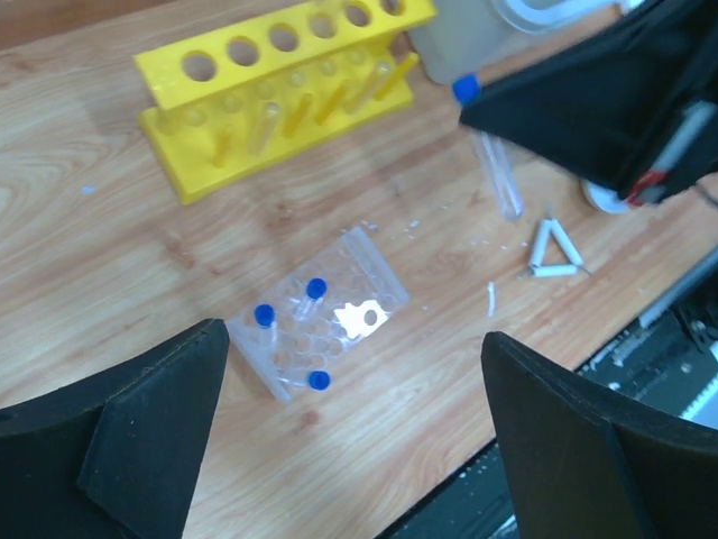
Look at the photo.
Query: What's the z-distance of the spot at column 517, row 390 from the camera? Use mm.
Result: The camera is 115 millimetres from the spot at column 517, row 390.
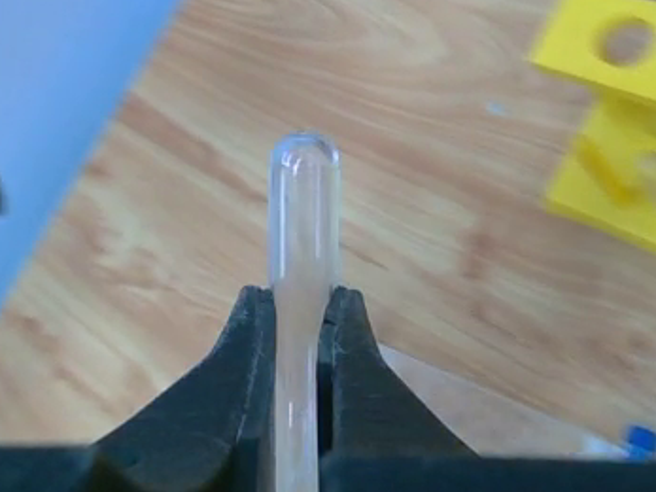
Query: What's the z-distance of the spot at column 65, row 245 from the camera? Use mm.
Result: The camera is 597 millimetres from the spot at column 65, row 245.
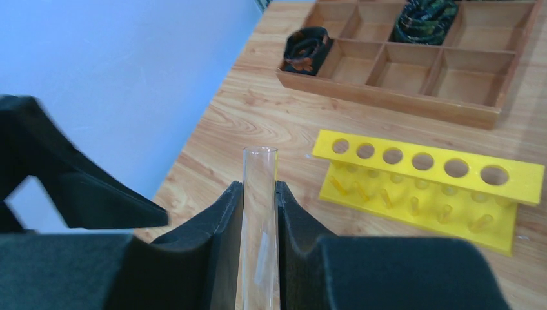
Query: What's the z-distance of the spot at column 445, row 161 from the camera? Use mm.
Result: The camera is 293 millimetres from the spot at column 445, row 161.
